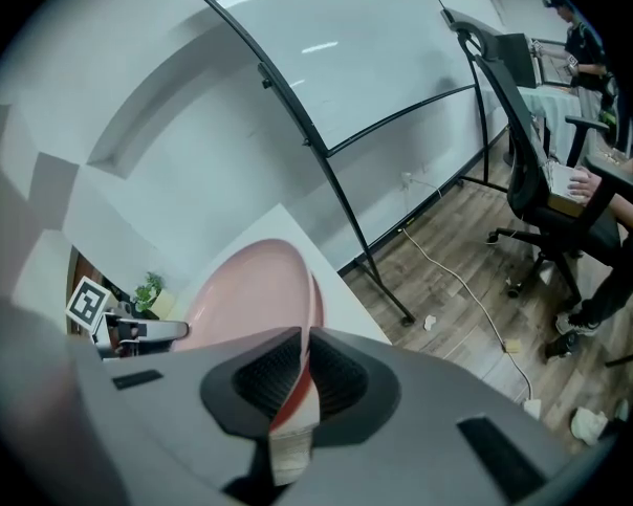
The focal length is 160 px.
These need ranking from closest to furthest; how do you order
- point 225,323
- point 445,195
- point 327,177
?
point 225,323, point 327,177, point 445,195

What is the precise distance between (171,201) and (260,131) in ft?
1.72

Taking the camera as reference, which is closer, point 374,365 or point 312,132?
point 374,365

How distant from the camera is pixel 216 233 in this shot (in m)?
0.72

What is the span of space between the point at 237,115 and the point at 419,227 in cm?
133.8

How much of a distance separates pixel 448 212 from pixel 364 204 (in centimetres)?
77.2

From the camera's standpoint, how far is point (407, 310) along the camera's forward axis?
741 mm

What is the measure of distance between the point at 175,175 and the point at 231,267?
67.4cm

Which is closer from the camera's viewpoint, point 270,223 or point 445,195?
point 270,223

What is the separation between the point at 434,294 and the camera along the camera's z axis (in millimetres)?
787

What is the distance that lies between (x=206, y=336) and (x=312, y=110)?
1.874 feet

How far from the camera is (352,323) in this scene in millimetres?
162

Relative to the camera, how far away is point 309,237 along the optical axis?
3.000 ft

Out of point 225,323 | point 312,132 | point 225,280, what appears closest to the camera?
point 225,323

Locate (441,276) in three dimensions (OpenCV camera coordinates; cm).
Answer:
(75.8, 13.9, 82.3)

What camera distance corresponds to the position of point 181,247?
2.175ft

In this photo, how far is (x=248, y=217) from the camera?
74.1cm

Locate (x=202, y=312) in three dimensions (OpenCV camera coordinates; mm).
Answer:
(-182, 97, 213)

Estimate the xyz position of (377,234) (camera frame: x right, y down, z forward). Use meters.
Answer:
(0.437, -0.134, 1.092)

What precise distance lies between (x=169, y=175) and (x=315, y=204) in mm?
735

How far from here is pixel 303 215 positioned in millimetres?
836

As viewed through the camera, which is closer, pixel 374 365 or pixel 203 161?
pixel 374 365

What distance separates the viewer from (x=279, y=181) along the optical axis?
27.93 inches
